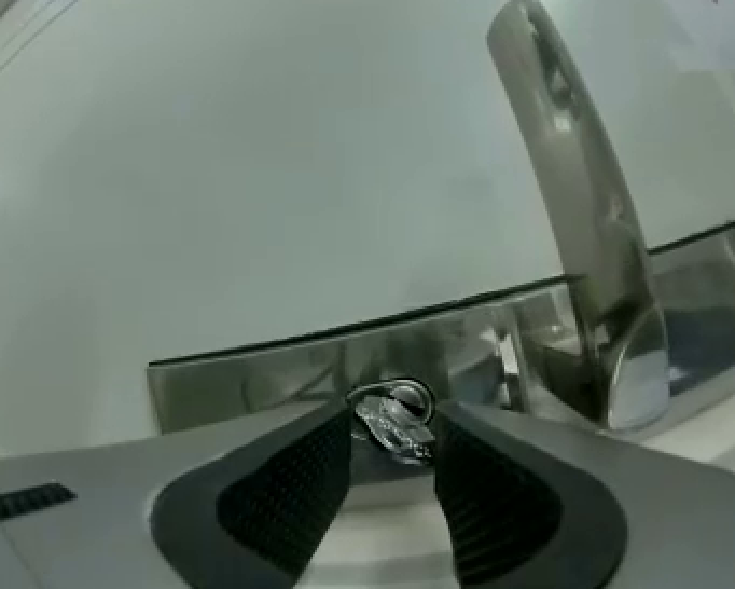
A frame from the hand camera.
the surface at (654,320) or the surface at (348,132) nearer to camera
The surface at (654,320)
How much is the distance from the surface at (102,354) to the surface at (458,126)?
9.6 in
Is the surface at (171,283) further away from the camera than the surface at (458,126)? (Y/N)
Y
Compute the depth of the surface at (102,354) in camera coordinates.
6.8 in
